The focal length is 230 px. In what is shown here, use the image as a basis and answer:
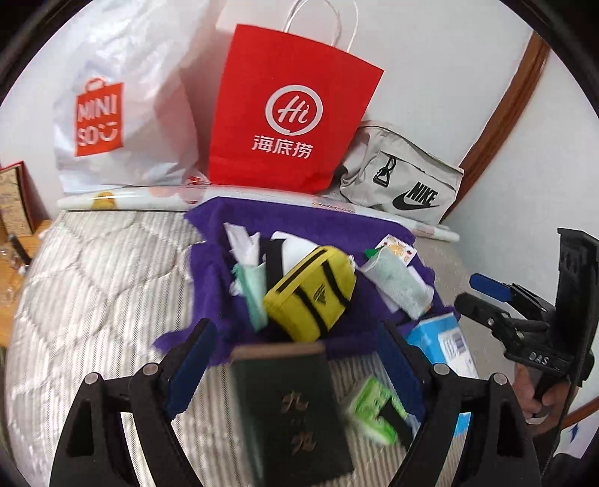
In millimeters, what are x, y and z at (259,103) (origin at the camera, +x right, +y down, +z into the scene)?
(-52, -223, 271)

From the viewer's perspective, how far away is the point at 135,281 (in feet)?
0.725

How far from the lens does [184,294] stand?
0.776 ft

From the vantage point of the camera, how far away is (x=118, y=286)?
20.8cm

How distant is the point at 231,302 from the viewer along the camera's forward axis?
0.766 ft

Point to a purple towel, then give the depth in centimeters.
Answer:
[300,225], 34.5 centimeters

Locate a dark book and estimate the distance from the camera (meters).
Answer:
(296, 408), 0.142 meters

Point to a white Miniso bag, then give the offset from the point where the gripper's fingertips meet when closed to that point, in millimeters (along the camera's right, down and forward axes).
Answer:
(124, 112), offset (-203, -209, 41)

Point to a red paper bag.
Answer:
[292, 112]

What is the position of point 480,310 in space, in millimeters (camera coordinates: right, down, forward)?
(147, 40, 137)

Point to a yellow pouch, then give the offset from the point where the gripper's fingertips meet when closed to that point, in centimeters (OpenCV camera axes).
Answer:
(311,292), offset (1.5, -0.3, 9.0)

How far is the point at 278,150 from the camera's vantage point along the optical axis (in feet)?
1.120

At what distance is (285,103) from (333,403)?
14.26 inches

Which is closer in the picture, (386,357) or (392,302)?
(386,357)

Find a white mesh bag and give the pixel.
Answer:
[397, 281]

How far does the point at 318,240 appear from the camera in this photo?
1.159ft

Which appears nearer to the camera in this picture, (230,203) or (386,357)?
(386,357)

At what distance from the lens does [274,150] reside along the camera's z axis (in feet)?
1.112

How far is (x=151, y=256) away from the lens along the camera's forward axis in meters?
0.248

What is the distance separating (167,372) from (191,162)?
34.3 cm

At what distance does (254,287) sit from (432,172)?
0.450 meters

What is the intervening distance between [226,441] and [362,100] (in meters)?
0.468
